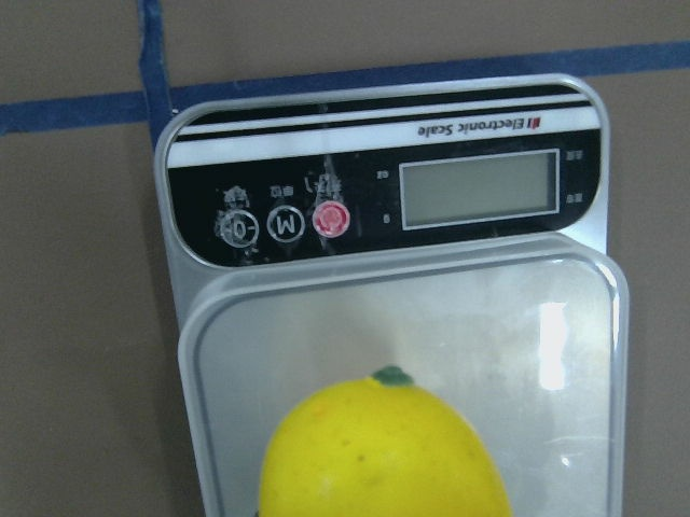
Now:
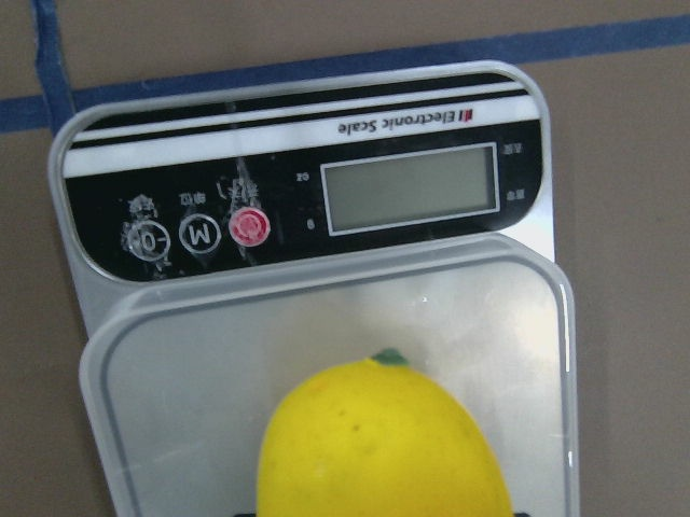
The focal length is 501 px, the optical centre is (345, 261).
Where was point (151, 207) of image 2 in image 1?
[244, 197]
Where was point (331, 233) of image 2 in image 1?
[404, 227]
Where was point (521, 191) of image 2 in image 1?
[579, 194]
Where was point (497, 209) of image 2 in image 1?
[557, 210]
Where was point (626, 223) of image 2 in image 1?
[669, 229]
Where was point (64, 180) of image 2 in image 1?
[167, 170]
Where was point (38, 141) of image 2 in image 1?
[136, 133]
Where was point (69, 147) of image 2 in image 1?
[174, 139]
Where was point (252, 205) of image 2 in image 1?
[335, 199]
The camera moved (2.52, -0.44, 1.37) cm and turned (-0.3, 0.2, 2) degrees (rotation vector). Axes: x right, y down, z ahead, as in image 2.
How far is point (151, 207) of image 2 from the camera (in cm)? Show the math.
Match in image 1: (244, 197)
Lens distortion: small
Corrected for the turn = (244, 197) rotated by (0.3, -0.2, -2) degrees = (240, 198)
Disparity in x = 240 - 151 = 89 px
Pixels from centre = 240 - 345 = -105 px
Depth = (focal length * move right - pixels from centre * move ahead) / disparity = (501 * 2.52 - (-105) * 1.37) / 89 = (1262.52 - (-143.85)) / 89 = 1406.37 / 89 = 15.8 cm
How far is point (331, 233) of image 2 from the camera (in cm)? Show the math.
Match in image 1: (404, 227)
Lens distortion: small
Corrected for the turn = (404, 227) rotated by (0.3, -0.2, -2) degrees = (401, 222)
Disparity in x = 401 - 331 = 70 px
Pixels from centre = 401 - 345 = 56 px
Depth = (focal length * move right - pixels from centre * move ahead) / disparity = (501 * 2.52 - 56 * 1.37) / 70 = (1262.52 - 76.72) / 70 = 1185.8 / 70 = 16.9 cm
